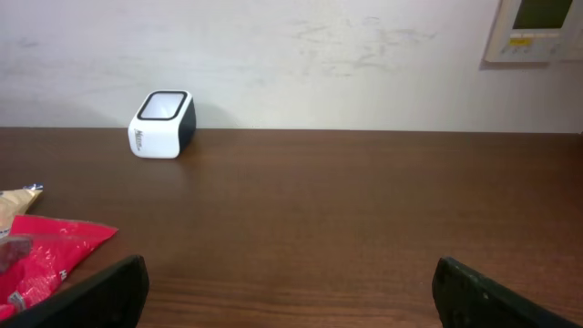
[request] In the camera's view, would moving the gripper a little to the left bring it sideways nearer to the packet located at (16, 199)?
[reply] Yes.
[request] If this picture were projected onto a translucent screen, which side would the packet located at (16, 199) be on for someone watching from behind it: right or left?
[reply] Right.
